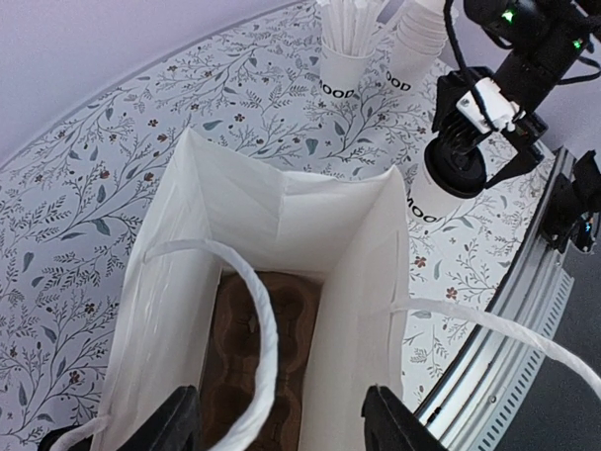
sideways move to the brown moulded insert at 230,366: 2.1 inches to the left
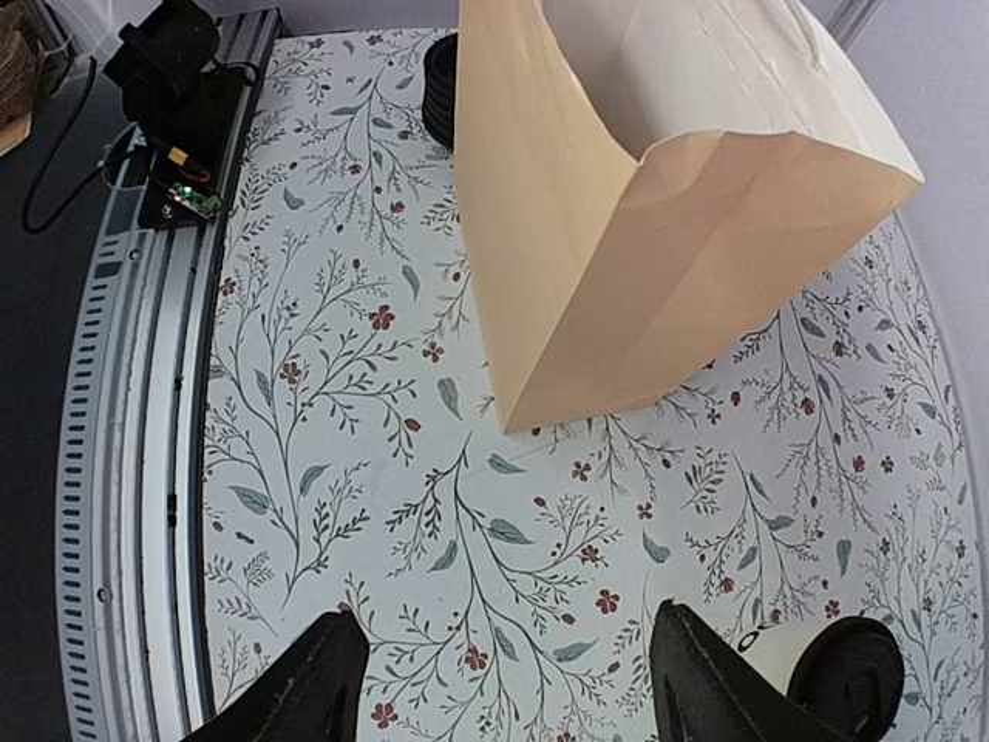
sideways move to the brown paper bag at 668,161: 1.5 inches to the right
